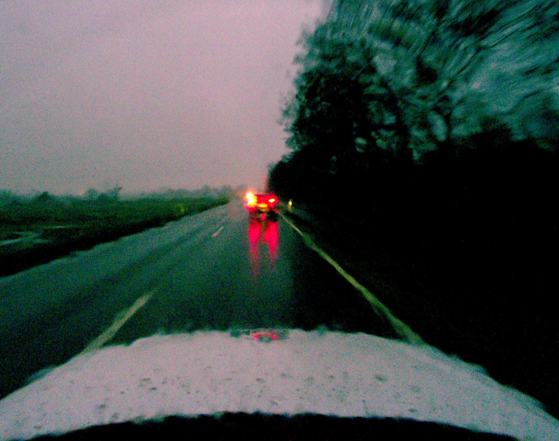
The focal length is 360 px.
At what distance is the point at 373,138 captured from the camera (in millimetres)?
25181

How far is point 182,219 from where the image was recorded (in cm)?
2800

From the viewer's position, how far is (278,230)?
842 inches

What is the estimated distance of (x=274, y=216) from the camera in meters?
21.4

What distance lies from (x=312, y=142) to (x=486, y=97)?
64.9 feet

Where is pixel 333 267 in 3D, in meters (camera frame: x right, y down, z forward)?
(1.09, 0.96, 7.79)

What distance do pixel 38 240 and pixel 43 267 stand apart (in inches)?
702

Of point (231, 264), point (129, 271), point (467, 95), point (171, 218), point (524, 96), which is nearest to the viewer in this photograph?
point (129, 271)

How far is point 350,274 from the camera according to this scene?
6.83 metres

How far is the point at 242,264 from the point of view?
771 cm

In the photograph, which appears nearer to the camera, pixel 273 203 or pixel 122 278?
pixel 122 278

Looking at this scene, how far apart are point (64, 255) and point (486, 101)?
14769mm

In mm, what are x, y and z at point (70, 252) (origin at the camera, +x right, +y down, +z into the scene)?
(-6871, 1041, 11493)

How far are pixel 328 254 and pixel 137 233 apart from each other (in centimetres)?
1097

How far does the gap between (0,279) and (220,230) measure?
28.3 feet

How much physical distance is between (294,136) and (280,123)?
1306 centimetres

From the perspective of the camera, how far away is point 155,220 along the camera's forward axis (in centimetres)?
2401

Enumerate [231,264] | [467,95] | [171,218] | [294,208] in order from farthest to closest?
[294,208] → [171,218] → [467,95] → [231,264]

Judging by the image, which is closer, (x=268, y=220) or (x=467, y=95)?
(x=467, y=95)

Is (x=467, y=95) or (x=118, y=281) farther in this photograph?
(x=467, y=95)

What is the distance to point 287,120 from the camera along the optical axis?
22.2 m

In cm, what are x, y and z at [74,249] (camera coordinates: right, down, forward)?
(-706, 98, 1206)

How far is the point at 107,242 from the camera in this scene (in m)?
13.7
